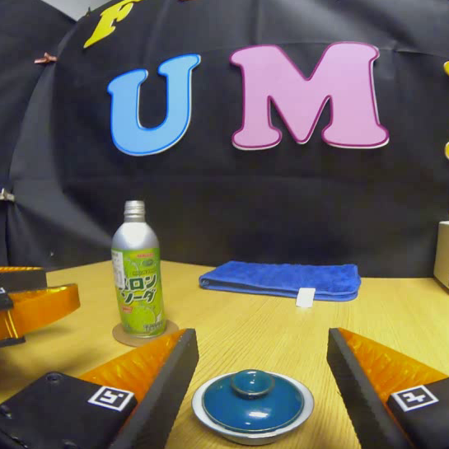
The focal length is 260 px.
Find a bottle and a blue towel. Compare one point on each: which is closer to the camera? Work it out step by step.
Bottle: pixel (135, 245), depth ≈ 30.8 cm
Blue towel: pixel (249, 278), depth ≈ 61.7 cm
Depths: 30.8 < 61.7
Closer: bottle
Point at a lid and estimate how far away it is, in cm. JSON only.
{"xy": [252, 401], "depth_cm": 12.8}
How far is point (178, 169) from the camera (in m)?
0.73
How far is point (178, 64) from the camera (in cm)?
63.6
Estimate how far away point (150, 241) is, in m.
0.32
